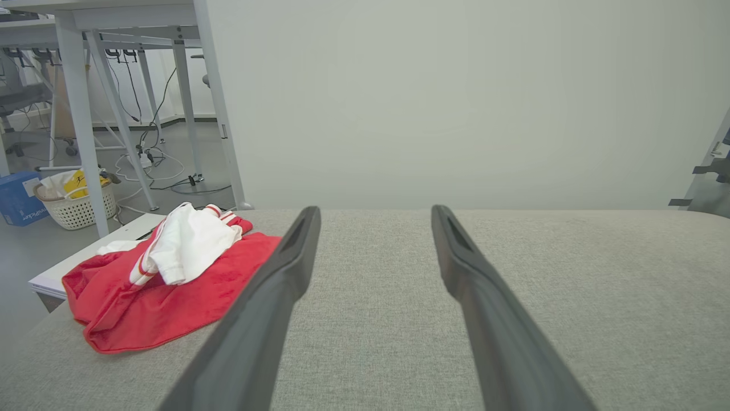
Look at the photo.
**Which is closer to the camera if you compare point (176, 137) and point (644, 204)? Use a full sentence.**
From the camera's viewpoint, the closer of point (176, 137) and point (644, 204) is point (644, 204).

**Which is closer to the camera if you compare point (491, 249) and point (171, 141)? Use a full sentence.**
From the camera's viewpoint, the closer of point (491, 249) and point (171, 141) is point (491, 249).

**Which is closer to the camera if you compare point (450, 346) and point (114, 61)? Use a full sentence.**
From the camera's viewpoint, the closer of point (450, 346) and point (114, 61) is point (450, 346).

